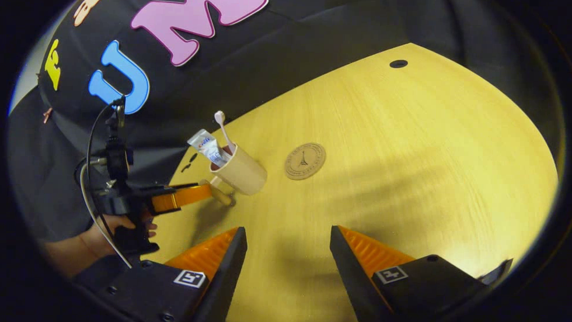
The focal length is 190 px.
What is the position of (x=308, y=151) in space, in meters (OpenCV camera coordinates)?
(0.045, -0.021, 0.371)

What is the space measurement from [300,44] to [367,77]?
0.744ft

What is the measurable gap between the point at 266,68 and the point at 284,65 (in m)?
0.059

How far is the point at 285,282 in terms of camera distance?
21.3cm

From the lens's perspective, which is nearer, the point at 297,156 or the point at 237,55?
the point at 297,156

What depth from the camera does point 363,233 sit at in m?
0.207

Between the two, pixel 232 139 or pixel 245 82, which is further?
pixel 232 139

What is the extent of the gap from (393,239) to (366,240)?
0.096 meters

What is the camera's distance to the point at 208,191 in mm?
330

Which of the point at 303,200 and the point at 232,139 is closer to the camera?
the point at 303,200

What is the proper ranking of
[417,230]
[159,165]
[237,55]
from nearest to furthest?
[417,230], [237,55], [159,165]

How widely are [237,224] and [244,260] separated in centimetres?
9.1

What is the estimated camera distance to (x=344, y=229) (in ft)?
0.473

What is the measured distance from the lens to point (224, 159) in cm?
35.4

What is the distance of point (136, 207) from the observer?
0.203 m

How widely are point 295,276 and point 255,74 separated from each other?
60.6 centimetres

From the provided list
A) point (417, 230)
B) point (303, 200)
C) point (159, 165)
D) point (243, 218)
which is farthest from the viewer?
point (159, 165)

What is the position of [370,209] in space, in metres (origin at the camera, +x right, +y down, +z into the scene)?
(0.112, 0.074, 0.224)

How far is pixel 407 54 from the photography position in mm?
382

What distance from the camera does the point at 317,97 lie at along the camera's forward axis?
0.492m

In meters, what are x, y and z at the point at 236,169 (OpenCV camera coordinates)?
(-0.090, 0.018, 0.334)

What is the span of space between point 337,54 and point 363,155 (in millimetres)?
420

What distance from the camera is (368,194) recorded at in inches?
9.46
